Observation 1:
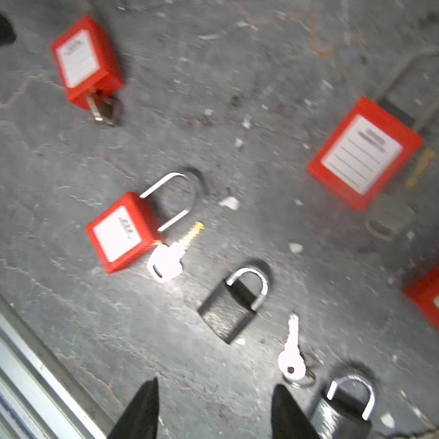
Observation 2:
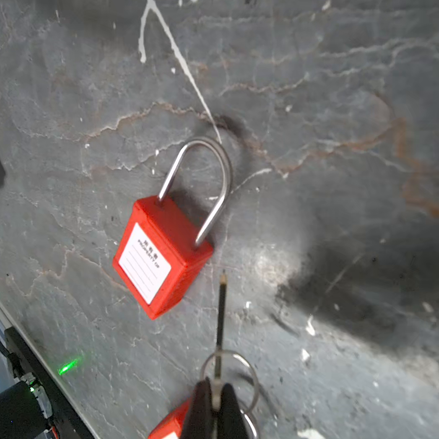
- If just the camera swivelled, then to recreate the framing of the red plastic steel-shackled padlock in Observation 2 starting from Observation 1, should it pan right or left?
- Right
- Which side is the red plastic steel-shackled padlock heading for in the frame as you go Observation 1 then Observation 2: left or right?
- Left
